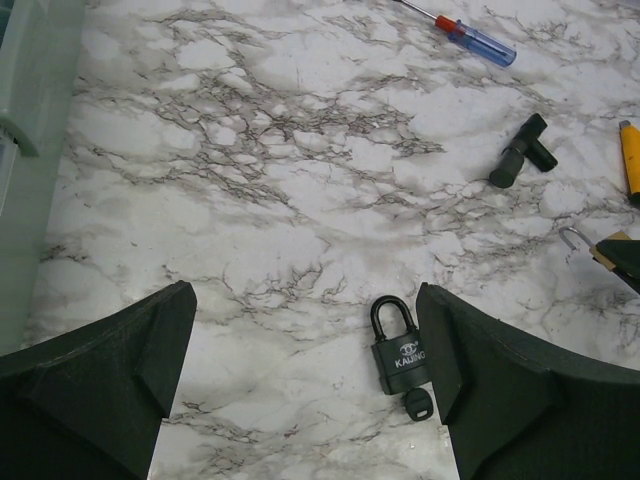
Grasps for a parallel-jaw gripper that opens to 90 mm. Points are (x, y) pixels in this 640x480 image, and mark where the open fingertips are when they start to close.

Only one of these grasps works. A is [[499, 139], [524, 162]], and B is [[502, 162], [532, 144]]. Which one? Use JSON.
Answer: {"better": "A", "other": "too_narrow"}

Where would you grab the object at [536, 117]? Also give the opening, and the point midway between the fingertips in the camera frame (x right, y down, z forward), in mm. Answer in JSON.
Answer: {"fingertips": [[501, 135], [534, 171]], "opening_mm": 61, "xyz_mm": [245, -115, 489]}

